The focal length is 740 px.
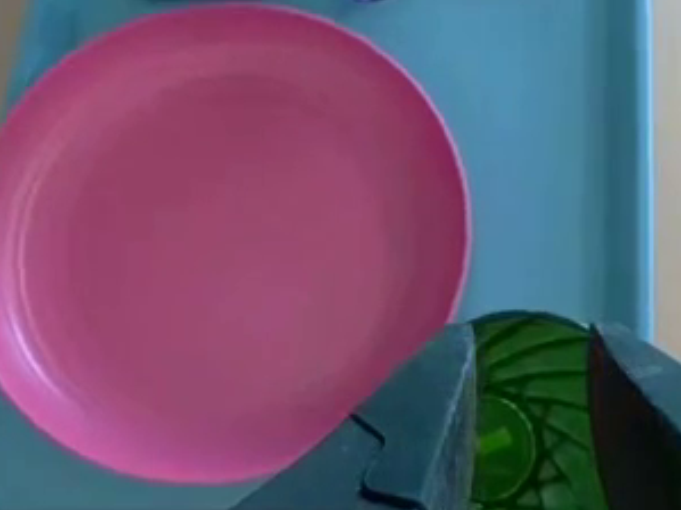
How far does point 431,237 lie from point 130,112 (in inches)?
7.07

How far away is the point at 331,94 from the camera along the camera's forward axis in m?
0.42

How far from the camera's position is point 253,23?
42.2cm

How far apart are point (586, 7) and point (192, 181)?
25.6 centimetres

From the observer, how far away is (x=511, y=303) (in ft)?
1.29

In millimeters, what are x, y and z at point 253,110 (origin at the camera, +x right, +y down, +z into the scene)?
(-46, -81, 428)

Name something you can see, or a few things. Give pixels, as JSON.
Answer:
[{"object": "cup", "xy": [522, 458]}]

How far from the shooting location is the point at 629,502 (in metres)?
0.08

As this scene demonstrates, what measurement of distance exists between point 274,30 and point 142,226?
0.422 feet

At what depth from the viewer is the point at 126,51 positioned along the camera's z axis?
423 mm

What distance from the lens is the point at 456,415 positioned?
7.6 centimetres

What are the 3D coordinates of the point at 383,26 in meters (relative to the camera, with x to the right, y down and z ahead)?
(0.027, -0.138, 0.445)

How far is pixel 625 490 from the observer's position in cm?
8.4

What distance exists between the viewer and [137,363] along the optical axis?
0.40m

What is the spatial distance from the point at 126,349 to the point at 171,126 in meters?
0.12
